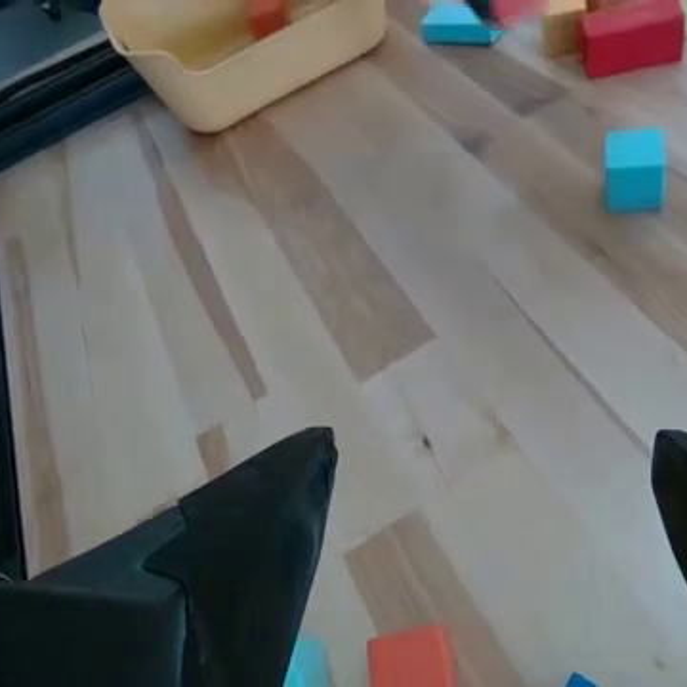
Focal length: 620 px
Prompt: If the orange block at pixel (409, 655) slides right in the image, does the sideways gap between it and the blue block at pixel (638, 165) get smaller?
Response: Yes.

Prompt: Counting everything to the gripper's right as seen by the camera, is the red block at pixel (632, 35) one of the things counted?
Response: Yes.

Prompt: A time-of-flight sensor at the camera times light round trips. Which gives the longer round trip: the orange block at pixel (409, 655) or the red block at pixel (632, 35)?
Response: The red block.

Prompt: Which way would a fan aimed from the red block at pixel (632, 35) at the orange block at pixel (409, 655) push the air, left or right as seen by the camera?
Response: Left.

Prompt: After a quarter turn clockwise of the image, which of the orange block at pixel (409, 655) or the blue block at pixel (638, 165) lies closer to the left edge?
Response: The orange block.

Prompt: If two balls were rolled at equal speed straight from the camera, one to the red block at pixel (632, 35) and one to the orange block at pixel (409, 655), which object would be hit later, the red block at pixel (632, 35) or the orange block at pixel (409, 655)?
Response: The red block.

